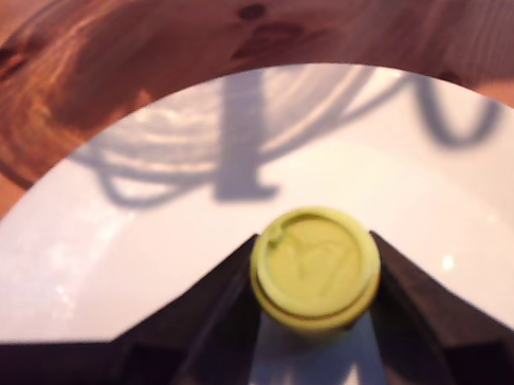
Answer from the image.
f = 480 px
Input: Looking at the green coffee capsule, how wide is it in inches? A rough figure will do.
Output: 1 inch
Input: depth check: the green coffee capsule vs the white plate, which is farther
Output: the white plate
